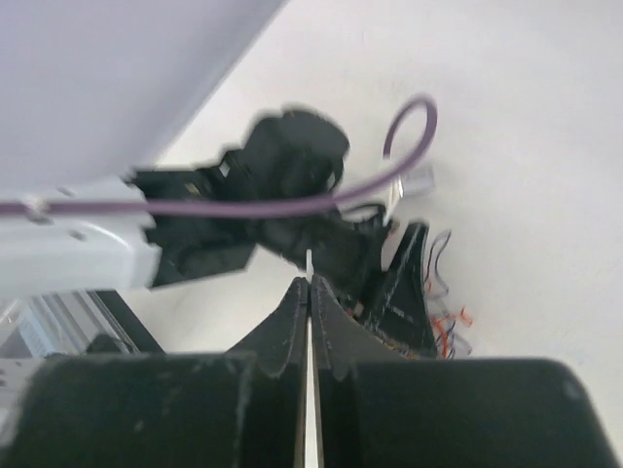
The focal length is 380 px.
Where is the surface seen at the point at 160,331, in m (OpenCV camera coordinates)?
(-0.207, 0.125, 0.513)

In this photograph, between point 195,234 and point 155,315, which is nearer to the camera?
point 195,234

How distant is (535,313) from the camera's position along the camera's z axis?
0.372 meters

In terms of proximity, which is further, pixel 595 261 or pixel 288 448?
pixel 595 261

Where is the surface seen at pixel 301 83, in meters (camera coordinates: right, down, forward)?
(-0.017, -0.230, 0.559)

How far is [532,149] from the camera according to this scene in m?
0.420

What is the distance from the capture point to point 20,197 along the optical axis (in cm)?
19.8

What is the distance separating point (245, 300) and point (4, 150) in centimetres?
40.1

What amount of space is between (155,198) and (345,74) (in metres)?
0.385

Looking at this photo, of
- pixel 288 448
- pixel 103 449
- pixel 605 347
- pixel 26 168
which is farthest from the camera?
pixel 26 168

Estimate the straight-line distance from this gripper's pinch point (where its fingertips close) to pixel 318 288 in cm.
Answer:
2.2

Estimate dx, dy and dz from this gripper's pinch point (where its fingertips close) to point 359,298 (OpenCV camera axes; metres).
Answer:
(0.038, 0.029, 0.149)

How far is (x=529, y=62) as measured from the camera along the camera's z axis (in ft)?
1.480

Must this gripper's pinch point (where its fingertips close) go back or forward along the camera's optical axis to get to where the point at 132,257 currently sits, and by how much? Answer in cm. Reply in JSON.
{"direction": "forward", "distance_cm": 7.7}

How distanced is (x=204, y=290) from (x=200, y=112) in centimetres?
29.4

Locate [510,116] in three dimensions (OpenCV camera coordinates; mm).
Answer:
(230, -143, 439)

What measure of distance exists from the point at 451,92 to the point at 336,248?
0.978 ft

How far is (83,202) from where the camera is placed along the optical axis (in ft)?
0.704

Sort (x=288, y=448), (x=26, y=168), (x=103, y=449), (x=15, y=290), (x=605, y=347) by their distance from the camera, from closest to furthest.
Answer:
(x=103, y=449) → (x=288, y=448) → (x=15, y=290) → (x=605, y=347) → (x=26, y=168)

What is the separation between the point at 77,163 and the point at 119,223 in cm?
48.8

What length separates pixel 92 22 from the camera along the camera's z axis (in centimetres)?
51.4

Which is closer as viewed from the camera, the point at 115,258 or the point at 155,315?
the point at 115,258

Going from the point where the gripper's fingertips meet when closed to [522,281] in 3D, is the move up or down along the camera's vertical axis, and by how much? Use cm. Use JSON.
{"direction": "down", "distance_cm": 2.5}

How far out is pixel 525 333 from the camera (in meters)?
0.370

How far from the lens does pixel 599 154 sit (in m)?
0.396

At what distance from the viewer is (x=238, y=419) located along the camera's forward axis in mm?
32

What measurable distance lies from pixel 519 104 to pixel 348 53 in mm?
243
